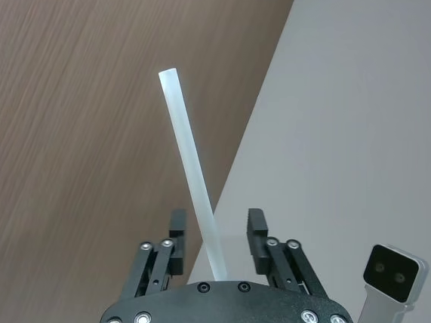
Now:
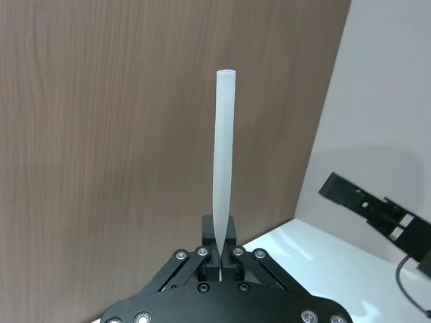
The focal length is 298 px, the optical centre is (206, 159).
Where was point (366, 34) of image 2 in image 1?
[260, 141]
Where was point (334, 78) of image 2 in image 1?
[231, 172]
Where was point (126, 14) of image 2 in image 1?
[42, 88]
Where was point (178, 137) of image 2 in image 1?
[71, 214]
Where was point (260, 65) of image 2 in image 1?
[168, 153]
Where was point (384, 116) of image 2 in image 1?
[269, 213]
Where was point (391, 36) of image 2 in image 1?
[278, 148]
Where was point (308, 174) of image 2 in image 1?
[199, 258]
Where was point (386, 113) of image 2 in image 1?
[270, 211]
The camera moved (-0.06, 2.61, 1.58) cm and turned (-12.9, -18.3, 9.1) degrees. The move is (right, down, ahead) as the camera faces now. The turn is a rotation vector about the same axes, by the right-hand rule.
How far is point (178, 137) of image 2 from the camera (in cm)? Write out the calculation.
In image 1: (71, 214)
Lens distortion: small
Corrected for the turn = (71, 214) rotated by (12.9, 18.3, -9.1) degrees = (180, 156)
Parallax in y = 156 - 137 = 19 px
Pixels from centre = 156 - 159 = -3 px
Depth = (focal length * move down - pixels from centre * move ahead) / parallax = (298 * 2.61 - (-3) * 1.58) / 19 = (777.78 - (-4.74)) / 19 = 782.52 / 19 = 41.2 cm
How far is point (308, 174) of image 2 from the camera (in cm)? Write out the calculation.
In image 1: (199, 258)
Lens distortion: small
Corrected for the turn = (199, 258) rotated by (12.9, 18.3, -9.1) degrees = (306, 183)
Parallax in y = 183 - 174 = 9 px, too small to triangulate
Estimated depth: about 79.7 cm
